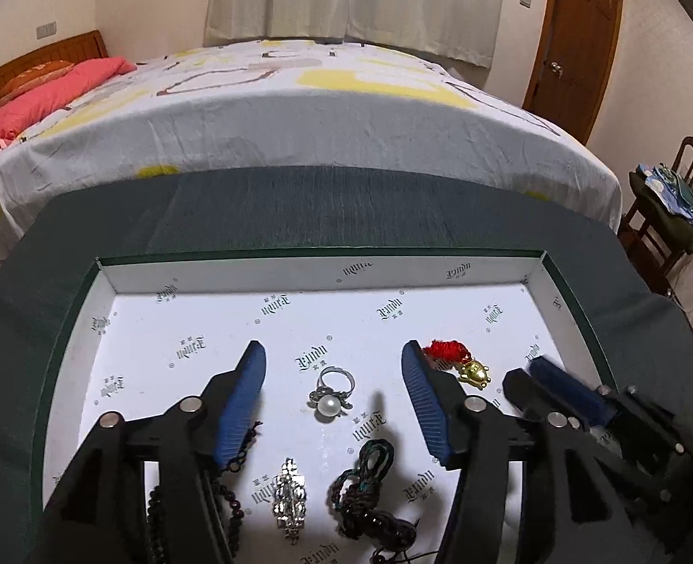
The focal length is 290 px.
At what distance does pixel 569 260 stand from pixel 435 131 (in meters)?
0.227

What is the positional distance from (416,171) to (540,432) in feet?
1.133

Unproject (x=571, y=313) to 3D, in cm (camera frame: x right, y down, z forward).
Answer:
(16.1, 2.3, 16.3)

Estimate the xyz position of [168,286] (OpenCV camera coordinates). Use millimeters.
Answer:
(-116, 3, 167)

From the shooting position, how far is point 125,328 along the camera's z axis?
5.89 inches

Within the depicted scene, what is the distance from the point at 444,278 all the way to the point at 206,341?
158 millimetres

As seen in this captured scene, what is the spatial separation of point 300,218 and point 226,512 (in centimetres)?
23.5

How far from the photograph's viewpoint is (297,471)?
11.6cm

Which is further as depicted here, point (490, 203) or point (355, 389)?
point (490, 203)

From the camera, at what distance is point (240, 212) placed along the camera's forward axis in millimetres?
262

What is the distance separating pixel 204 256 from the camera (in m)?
0.158

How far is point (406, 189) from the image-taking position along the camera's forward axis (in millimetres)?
312

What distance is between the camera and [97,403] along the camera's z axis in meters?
0.114

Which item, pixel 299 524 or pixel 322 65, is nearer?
pixel 299 524

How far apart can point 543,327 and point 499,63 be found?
196.2 centimetres

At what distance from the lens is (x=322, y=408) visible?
13.1 centimetres

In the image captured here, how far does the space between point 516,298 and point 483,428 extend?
0.165 meters

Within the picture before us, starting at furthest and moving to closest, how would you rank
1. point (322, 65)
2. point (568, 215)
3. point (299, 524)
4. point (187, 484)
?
point (322, 65) > point (568, 215) > point (299, 524) > point (187, 484)

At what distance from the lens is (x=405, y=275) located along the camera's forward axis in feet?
0.616

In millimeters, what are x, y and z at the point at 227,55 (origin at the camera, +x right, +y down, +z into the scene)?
(-397, -769, 714)

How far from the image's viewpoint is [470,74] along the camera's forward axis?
135.7 cm

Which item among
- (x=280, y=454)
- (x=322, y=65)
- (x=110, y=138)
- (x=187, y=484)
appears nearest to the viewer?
(x=187, y=484)

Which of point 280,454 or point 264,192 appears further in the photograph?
point 264,192
